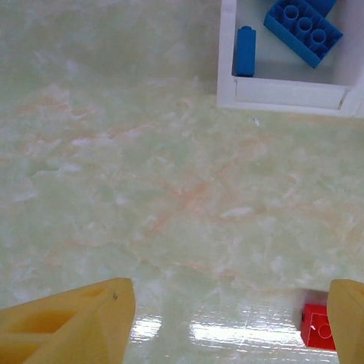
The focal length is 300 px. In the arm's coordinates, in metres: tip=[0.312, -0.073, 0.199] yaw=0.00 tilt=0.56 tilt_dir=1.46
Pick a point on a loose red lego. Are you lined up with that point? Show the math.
Loose red lego: at (318, 327)
Where the gripper would land: (217, 223)
Offset right in the image ~ 0.091 m
Offset up in the image ~ -0.090 m
Image right, in the arm's axes = (cos(yaw), sin(yaw)) = (cos(0.00), sin(0.00)) = (1.000, 0.000)
Image up, in the arm's axes = (-sin(yaw), cos(yaw)) = (0.000, 1.000)
Move = offset right * image right + offset up * image up = 0.091 * (1.000, 0.000) + (-0.090) * (0.000, 1.000) = (0.091, -0.090) m
Goal = tip + move = (0.312, -0.073) + (0.091, -0.090) = (0.403, -0.163) m
Distance to move = sqrt(0.091**2 + (-0.090)**2) = 0.128 m
Lined up (within 0.02 m)? 0.128 >= 0.02, so no
